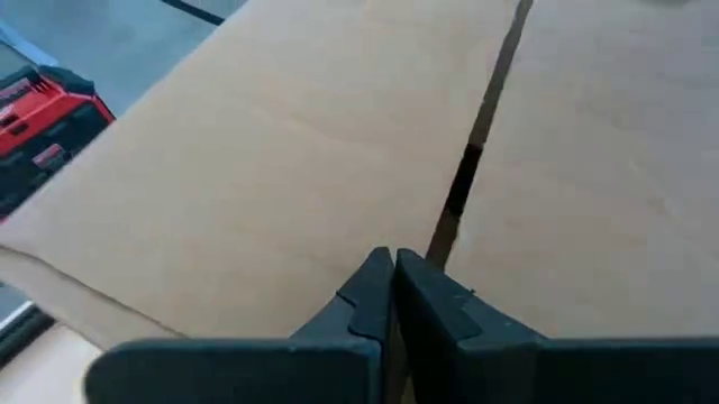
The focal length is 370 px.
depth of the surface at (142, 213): 14.6 centimeters
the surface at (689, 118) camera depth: 18.5 centimeters
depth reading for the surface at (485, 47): 20.9 centimeters
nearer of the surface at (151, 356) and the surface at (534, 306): the surface at (151, 356)
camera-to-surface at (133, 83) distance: 174.6 centimeters
